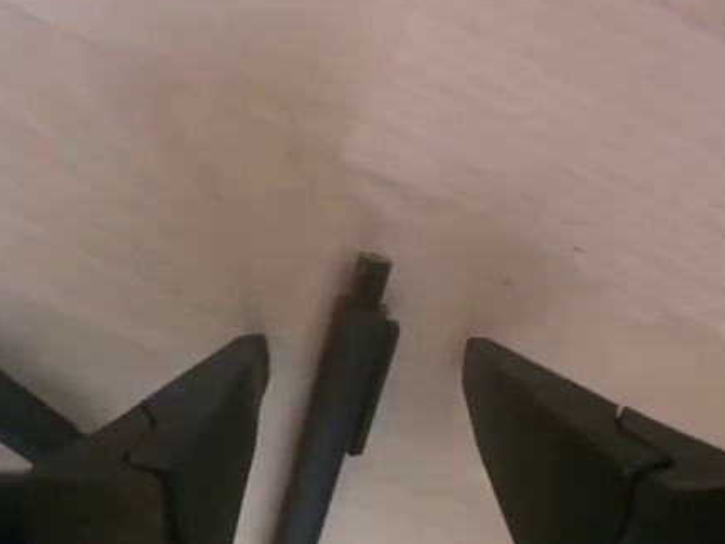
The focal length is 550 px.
<question>Depth estimate for the thin black pen at (341, 388), please.
a: 383mm b: 246mm c: 158mm d: 102mm</question>
<answer>d: 102mm</answer>
<question>Taking depth into account, what's the distance between the thin black pen at (341, 388) and the spot at (517, 358)?
a: 15mm b: 32mm</question>
<answer>b: 32mm</answer>
<question>distance camera the spot at (304, 430)
a: 582mm b: 330mm c: 187mm d: 106mm</question>
<answer>d: 106mm</answer>
<question>Depth of the spot at (403, 42) from the viewer?
a: 146mm b: 242mm c: 88mm d: 401mm</question>
<answer>c: 88mm</answer>
<question>How far into the scene is the spot at (200, 269), counting from the camera?
a: 153mm b: 95mm</question>
<answer>b: 95mm</answer>
<question>Less than 210mm between the lens and the spot at (289, 538)?
a: No b: Yes</question>
<answer>b: Yes</answer>
<question>Please report the distance between the lens and the spot at (517, 358).
a: 200mm b: 92mm</question>
<answer>b: 92mm</answer>
